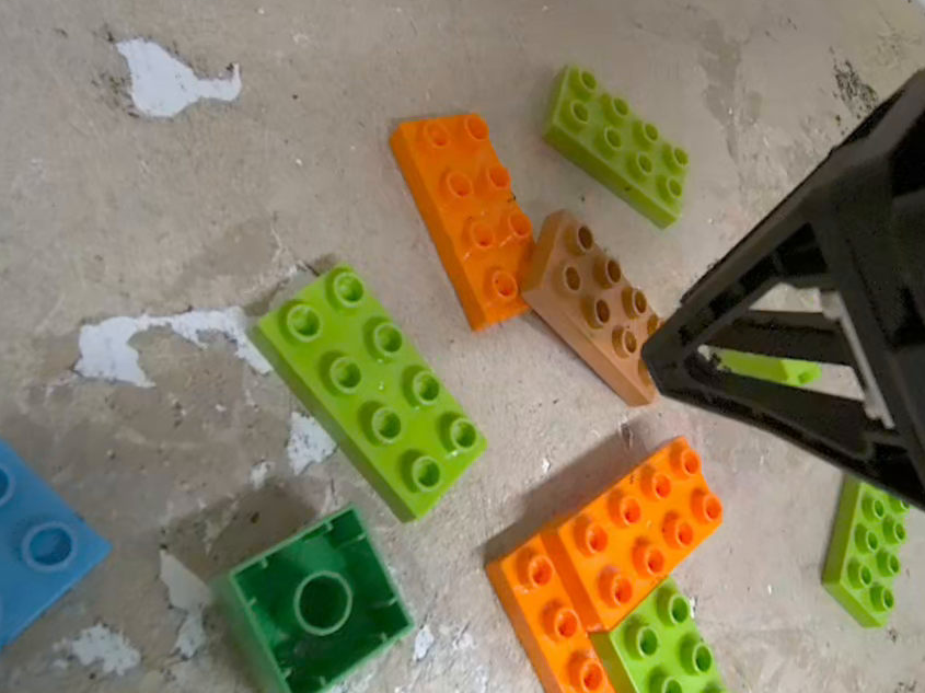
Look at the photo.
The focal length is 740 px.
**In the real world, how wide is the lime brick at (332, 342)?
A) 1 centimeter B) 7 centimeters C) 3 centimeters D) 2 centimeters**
C

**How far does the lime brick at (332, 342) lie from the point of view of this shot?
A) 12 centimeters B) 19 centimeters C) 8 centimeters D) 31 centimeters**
B

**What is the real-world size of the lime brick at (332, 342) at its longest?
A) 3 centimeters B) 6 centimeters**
B

